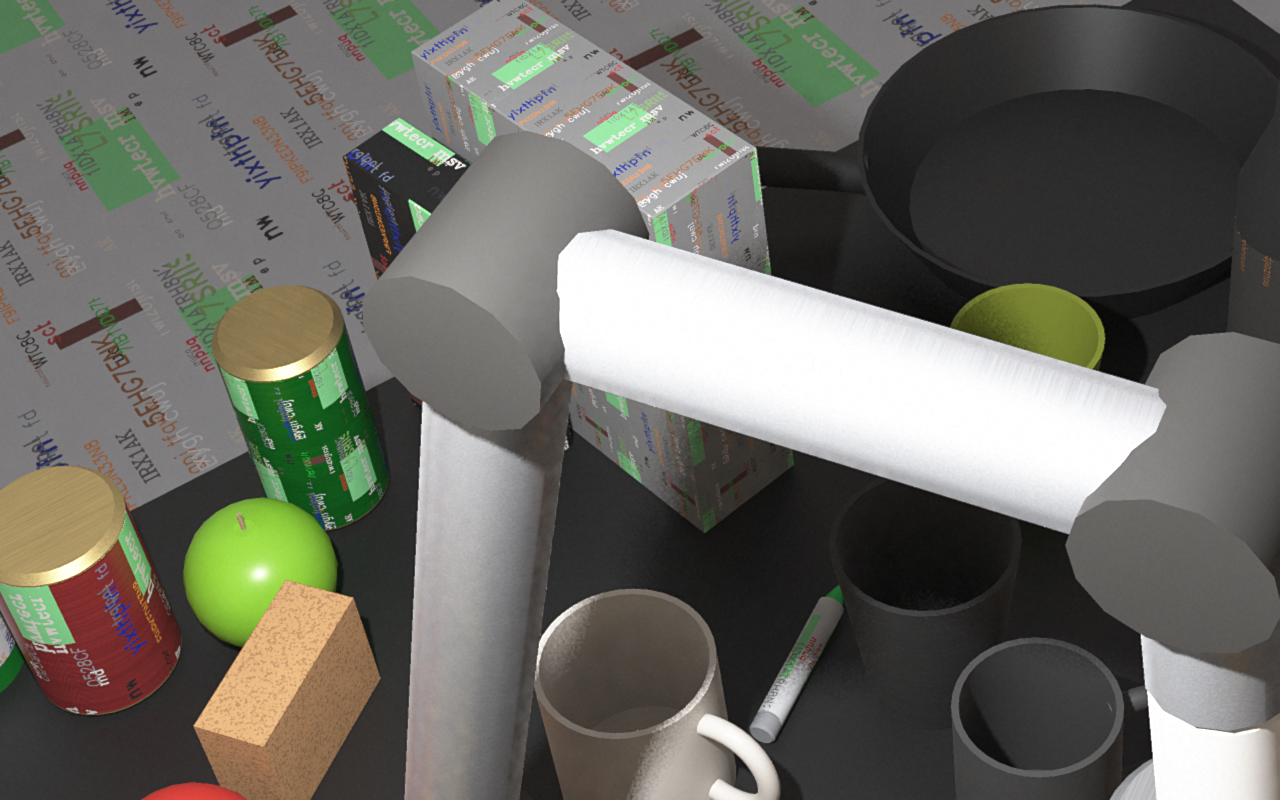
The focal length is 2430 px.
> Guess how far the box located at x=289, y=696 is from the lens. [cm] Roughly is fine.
111 centimetres.
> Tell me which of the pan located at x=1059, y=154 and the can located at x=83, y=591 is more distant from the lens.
The pan.
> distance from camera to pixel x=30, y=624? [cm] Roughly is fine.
115 centimetres.
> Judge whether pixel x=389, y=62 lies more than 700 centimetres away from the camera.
Nope.
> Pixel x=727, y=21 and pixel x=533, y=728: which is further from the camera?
Pixel x=727, y=21.
